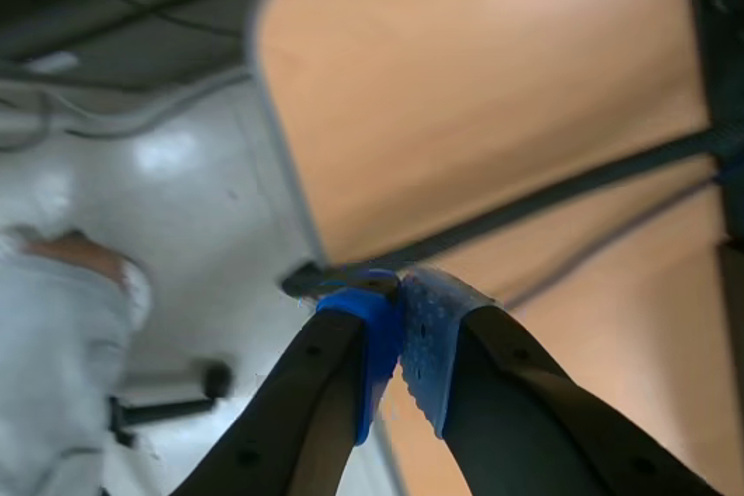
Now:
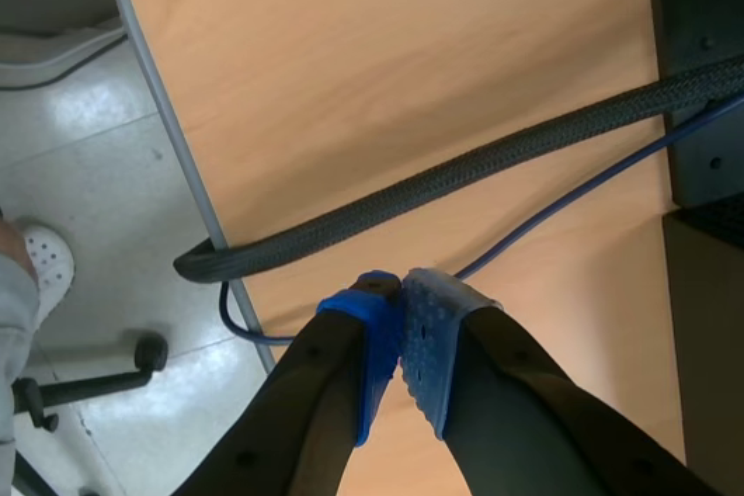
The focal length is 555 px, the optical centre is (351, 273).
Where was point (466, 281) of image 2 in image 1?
[535, 301]
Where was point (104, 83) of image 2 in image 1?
[188, 132]
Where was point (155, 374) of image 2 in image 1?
[220, 401]
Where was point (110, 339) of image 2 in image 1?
[179, 367]
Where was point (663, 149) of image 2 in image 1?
[717, 187]
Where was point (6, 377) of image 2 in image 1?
[102, 389]
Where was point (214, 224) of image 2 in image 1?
[317, 247]
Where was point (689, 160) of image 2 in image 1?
[739, 195]
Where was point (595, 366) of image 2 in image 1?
[651, 381]
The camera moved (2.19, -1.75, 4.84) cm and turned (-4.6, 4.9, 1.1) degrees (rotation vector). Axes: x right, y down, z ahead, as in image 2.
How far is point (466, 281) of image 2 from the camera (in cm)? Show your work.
Match in image 1: (535, 301)
Lens distortion: small
Without the rotation = (535, 301) rotated by (4.6, -4.9, -1.1) degrees = (484, 253)
Shift in y = 253 - 281 = -28 px
Pixels from centre = 253 - 273 = -20 px
Depth = (focal length × move down - pixels from centre × move ahead) / shift = (555 × (-1.75) - (-20) × 4.84) / (-28) = (-971.25 - (-96.8)) / (-28) = -874.45 / (-28) = 31.2 cm
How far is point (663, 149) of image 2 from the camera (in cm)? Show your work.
Match in image 1: (717, 187)
Lens distortion: small
Without the rotation = (717, 187) rotated by (4.6, -4.9, -1.1) degrees = (655, 140)
Shift in y = 140 - 149 = -9 px, too small to triangulate
Depth ≈ 28.8 cm
